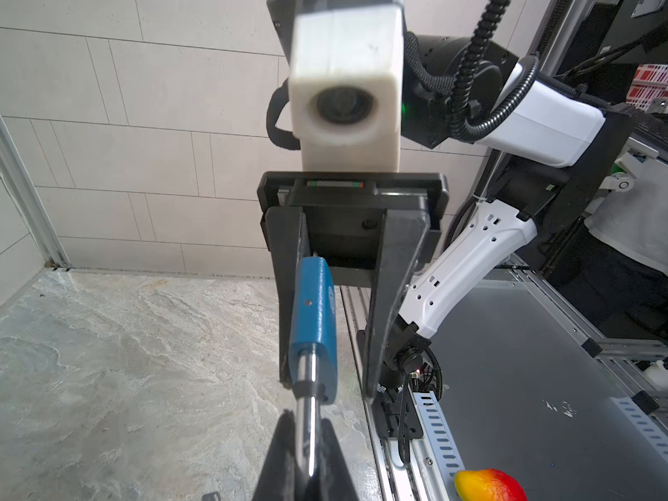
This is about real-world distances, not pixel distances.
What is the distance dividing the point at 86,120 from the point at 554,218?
78.8 cm

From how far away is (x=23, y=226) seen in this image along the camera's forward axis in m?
0.55

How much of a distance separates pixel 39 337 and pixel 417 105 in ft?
2.31

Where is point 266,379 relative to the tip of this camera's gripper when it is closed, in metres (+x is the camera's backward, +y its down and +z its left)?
(-0.388, 0.161, 0.109)

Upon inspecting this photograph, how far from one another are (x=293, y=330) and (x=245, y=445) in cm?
40.6

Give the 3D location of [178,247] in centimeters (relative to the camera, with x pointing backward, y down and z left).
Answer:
(-67.8, -0.7, 40.3)

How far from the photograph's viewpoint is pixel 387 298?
12.9 centimetres

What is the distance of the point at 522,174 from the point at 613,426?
0.47m

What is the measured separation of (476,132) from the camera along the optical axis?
0.742ft

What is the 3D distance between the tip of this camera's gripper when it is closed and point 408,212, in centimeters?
9.9

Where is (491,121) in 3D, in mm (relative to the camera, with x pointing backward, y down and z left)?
(-232, -89, -115)

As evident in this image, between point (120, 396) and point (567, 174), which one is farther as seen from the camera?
point (120, 396)

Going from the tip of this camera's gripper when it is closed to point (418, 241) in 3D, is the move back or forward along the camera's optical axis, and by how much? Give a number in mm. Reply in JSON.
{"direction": "forward", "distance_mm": 45}

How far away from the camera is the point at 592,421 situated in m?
0.54

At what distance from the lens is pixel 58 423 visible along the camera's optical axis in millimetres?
356

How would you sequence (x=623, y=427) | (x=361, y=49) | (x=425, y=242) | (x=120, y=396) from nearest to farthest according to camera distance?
(x=361, y=49) → (x=425, y=242) → (x=120, y=396) → (x=623, y=427)

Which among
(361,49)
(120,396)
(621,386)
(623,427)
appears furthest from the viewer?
(621,386)

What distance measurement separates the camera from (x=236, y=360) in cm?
49.6

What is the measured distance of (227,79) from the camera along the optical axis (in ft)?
1.71

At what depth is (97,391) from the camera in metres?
0.40

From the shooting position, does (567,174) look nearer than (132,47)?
Yes

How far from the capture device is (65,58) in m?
0.45

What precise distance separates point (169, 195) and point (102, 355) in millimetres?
337

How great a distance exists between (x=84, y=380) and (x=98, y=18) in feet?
1.87

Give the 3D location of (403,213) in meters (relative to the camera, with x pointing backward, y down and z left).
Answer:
(-0.139, -0.016, -0.031)

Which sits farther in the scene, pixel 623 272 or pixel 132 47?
pixel 623 272

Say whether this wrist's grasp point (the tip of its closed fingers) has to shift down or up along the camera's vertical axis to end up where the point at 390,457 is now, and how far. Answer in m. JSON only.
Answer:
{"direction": "down", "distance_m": 0.235}
